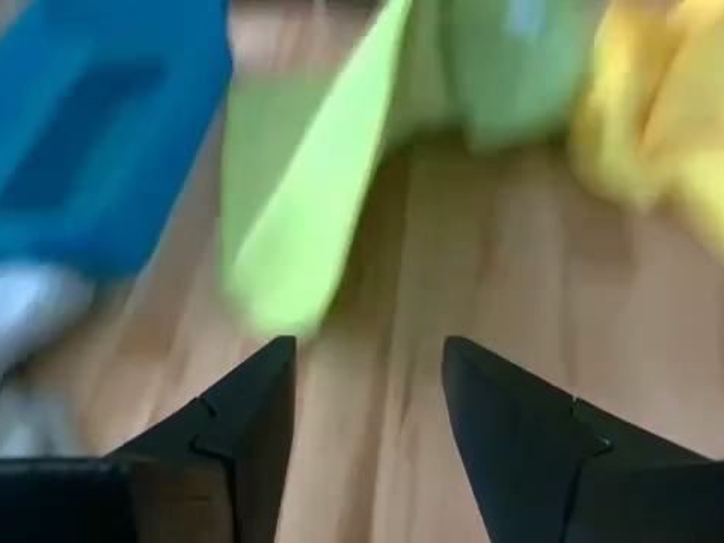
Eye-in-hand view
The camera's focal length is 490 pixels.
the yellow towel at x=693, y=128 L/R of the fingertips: Right
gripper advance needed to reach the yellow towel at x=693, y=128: 0.197 metres
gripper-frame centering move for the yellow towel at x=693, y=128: 0.198 metres right / 0.040 metres up
